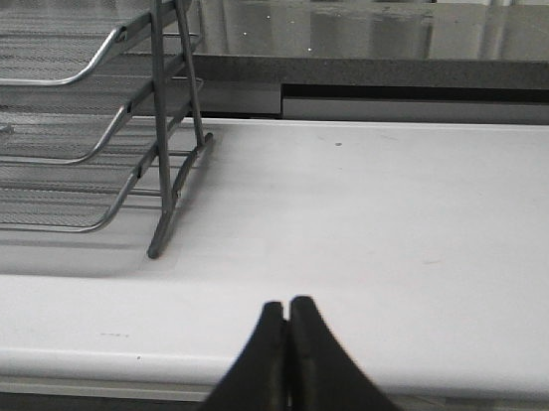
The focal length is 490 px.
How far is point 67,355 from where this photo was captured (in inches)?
13.56

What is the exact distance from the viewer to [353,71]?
0.691m

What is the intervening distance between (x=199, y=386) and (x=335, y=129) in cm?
45.2

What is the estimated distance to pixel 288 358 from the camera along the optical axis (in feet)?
0.289

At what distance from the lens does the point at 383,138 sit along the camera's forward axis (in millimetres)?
673

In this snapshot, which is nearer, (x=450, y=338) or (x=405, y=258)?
(x=450, y=338)

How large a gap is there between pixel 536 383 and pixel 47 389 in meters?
0.333

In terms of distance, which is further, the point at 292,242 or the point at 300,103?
the point at 300,103

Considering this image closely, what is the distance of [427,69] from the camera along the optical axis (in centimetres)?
68.1

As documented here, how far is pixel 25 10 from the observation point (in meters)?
0.604

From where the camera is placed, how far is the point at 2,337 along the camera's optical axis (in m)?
0.357

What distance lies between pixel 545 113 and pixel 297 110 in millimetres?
361

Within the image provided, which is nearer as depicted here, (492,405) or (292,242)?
(492,405)

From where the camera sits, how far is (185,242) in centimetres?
45.9

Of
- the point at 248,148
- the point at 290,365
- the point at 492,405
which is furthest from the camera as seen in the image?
the point at 248,148

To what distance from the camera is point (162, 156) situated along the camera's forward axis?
45.8 cm

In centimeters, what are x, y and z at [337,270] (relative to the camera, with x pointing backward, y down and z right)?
(-42.3, 5.6, 5.5)

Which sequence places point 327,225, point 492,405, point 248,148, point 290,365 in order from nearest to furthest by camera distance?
point 290,365, point 492,405, point 327,225, point 248,148

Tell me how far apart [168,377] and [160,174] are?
7.75 inches

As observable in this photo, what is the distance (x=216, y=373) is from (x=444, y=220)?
0.922 feet

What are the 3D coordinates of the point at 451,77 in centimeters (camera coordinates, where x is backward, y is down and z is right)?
(-68.5, -17.9, 24.7)

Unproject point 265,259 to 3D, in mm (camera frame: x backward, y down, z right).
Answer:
(-438, 48, -8)

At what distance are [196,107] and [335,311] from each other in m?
0.326
